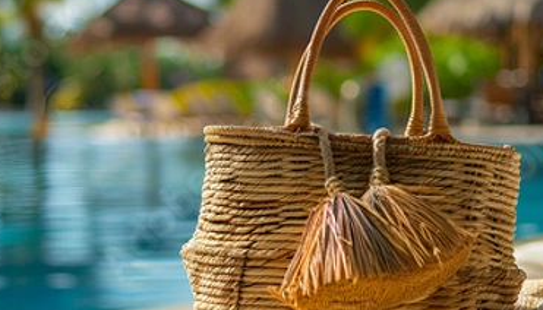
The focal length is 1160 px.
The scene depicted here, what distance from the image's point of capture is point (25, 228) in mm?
6379

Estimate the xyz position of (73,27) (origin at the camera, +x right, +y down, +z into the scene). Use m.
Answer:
(-5.14, -3.33, 30.12)

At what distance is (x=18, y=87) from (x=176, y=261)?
2449cm

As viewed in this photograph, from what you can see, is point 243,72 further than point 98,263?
Yes

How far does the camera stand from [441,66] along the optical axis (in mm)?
17822

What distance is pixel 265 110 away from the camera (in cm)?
1479

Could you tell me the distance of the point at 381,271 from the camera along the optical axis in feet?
4.85

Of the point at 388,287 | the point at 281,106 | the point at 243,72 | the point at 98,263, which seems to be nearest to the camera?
the point at 388,287

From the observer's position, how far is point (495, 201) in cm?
170

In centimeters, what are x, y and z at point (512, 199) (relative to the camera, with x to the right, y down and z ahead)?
(36, 7, 176)

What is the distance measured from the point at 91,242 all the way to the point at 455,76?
12455 mm

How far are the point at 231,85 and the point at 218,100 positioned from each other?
143cm

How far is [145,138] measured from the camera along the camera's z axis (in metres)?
15.2

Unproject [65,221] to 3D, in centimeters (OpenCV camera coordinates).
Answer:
(-120, 39, 672)

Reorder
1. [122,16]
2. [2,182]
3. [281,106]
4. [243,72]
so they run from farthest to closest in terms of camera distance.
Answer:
[243,72] > [122,16] > [281,106] > [2,182]

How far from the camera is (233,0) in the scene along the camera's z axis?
23.5 metres

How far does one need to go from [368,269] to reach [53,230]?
505 cm

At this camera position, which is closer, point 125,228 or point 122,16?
point 125,228

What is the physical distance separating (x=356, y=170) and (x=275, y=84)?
50.3 ft

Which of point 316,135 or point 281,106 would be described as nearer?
point 316,135

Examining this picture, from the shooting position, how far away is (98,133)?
54.5 ft

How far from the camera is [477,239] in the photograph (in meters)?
1.67

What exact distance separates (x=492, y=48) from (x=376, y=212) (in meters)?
17.9
